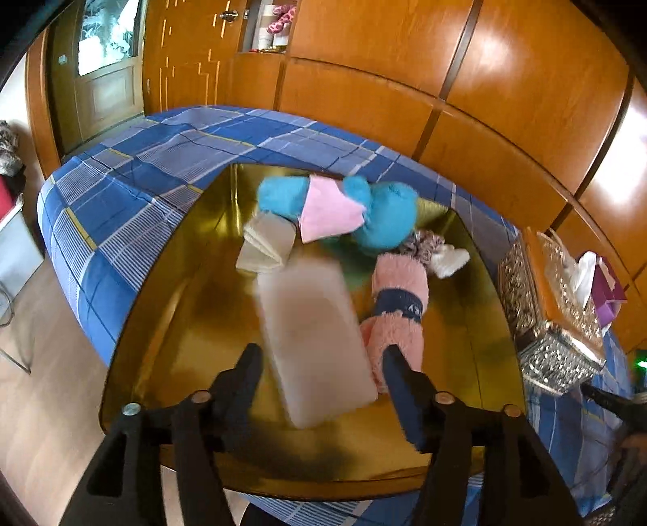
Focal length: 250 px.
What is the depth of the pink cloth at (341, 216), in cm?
22.6
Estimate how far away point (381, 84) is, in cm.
40.3
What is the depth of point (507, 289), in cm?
22.1
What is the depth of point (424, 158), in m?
0.48
